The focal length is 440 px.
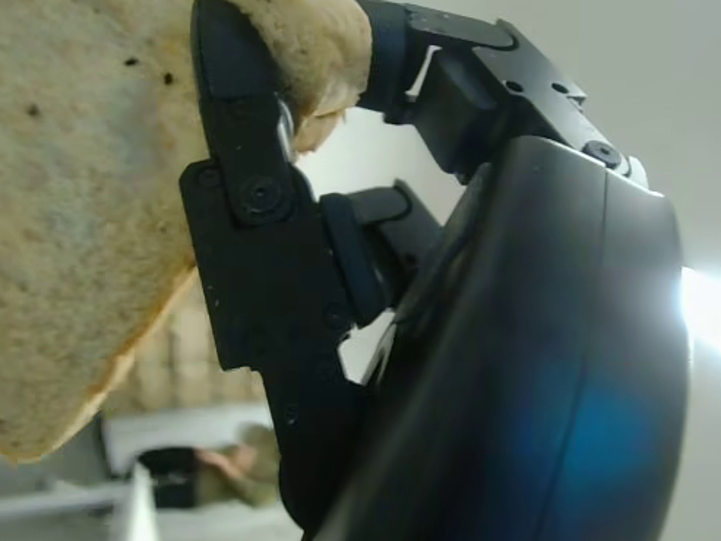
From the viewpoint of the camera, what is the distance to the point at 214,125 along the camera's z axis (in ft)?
0.256

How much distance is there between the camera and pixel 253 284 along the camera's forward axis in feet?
0.244

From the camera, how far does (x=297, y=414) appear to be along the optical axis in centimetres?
7.2

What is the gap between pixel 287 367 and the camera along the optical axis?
0.239ft

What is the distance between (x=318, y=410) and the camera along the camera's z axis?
72 millimetres

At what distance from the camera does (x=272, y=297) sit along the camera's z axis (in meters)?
0.074

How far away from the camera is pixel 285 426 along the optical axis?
0.234 ft

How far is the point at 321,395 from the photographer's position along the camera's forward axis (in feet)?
0.237

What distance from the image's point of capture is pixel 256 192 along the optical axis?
0.251 feet
